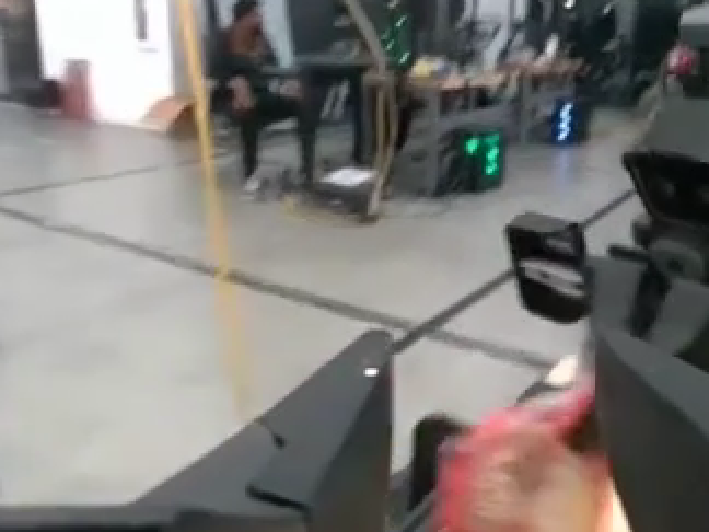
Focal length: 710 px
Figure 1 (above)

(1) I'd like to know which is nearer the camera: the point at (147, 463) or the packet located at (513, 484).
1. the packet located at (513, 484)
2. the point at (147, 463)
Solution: 1
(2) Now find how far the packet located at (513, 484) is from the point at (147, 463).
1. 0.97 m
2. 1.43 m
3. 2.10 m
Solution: 3
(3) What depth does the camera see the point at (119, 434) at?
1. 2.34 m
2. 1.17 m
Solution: 1
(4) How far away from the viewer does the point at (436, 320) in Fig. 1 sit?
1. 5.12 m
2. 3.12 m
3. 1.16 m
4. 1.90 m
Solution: 2
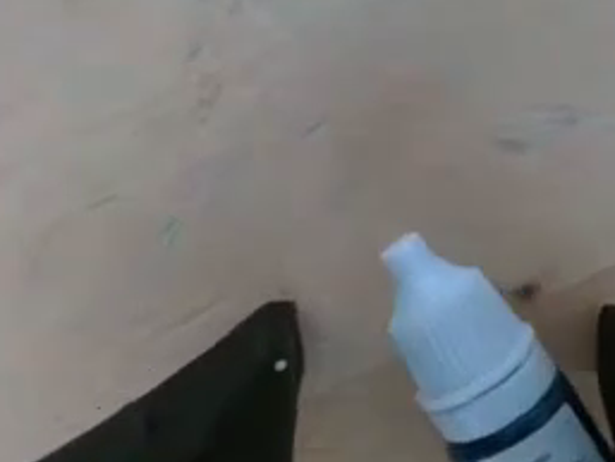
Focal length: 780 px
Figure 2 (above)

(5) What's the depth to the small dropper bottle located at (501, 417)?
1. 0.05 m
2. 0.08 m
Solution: 2
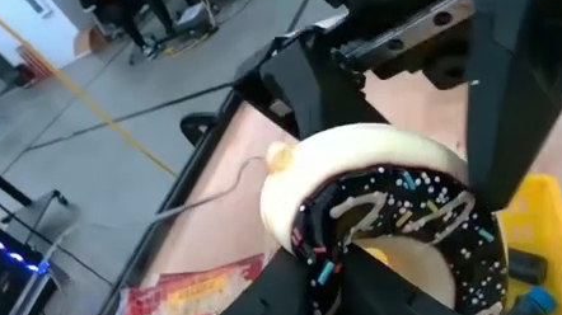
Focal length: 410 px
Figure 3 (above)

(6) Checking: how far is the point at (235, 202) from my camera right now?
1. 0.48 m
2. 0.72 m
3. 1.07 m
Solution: 1
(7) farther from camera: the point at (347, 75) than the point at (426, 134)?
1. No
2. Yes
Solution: 1
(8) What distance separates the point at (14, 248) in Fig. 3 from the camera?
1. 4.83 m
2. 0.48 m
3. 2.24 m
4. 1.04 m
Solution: 3
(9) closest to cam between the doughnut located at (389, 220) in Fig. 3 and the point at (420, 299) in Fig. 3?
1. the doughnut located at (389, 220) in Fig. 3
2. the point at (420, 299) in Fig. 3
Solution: 2
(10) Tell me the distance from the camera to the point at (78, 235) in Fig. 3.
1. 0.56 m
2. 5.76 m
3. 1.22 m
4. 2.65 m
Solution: 4
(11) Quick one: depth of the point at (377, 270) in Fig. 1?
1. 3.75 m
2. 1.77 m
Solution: 1
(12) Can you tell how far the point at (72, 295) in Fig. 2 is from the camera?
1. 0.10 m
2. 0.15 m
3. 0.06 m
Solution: 1
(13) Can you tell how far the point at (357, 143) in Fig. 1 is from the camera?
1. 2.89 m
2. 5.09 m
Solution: 2
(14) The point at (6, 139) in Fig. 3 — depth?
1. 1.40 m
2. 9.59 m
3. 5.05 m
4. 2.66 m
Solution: 3
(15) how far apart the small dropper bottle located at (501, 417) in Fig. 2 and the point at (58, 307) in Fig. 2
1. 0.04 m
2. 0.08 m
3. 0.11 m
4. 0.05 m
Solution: 4
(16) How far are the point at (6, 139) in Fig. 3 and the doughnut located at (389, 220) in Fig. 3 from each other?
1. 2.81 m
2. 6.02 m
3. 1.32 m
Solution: 2
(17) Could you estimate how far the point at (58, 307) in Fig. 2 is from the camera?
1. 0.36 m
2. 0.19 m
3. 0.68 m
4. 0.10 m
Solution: 4
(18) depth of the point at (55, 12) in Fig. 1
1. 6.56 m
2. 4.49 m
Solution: 1
